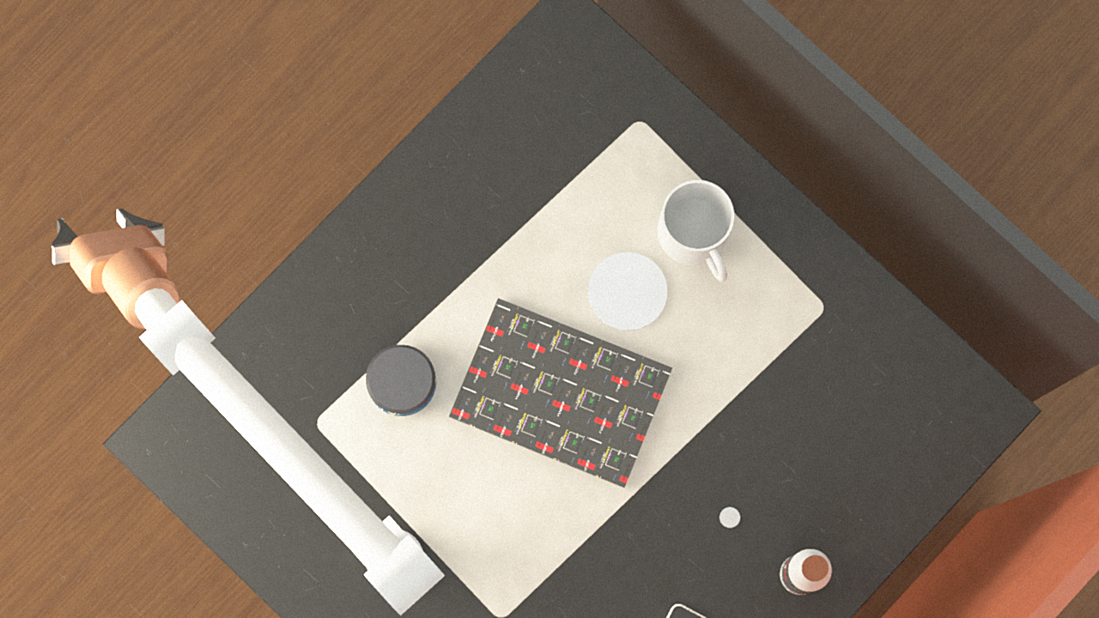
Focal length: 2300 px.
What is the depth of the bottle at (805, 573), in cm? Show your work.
True size: about 4.7 cm
Endpoints: (798, 552), (812, 591)
Size in pixels = sqrt((812 - 798)^2 + (591 - 552)^2) = 41 px
Distance from the camera = focal length * true size / size in pixels = 2300 * 4.7 / 41 = 263.7 cm
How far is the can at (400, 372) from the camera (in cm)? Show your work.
True size: about 8.7 cm
Endpoints: (400, 344), (400, 415)
Size in pixels = 415 - 344 = 71 px
Distance from the camera = focal length * true size / size in pixels = 2300 * 8.7 / 71 = 281.8 cm
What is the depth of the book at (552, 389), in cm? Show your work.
True size: about 23.0 cm
Endpoints: (473, 357), (647, 427)
Size in pixels = sqrt((647 - 473)^2 + (427 - 357)^2) = 188 px
Distance from the camera = focal length * true size / size in pixels = 2300 * 23.0 / 188 = 281.4 cm
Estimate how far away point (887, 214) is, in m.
2.98
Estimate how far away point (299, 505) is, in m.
2.79
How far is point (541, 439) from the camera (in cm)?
279.6
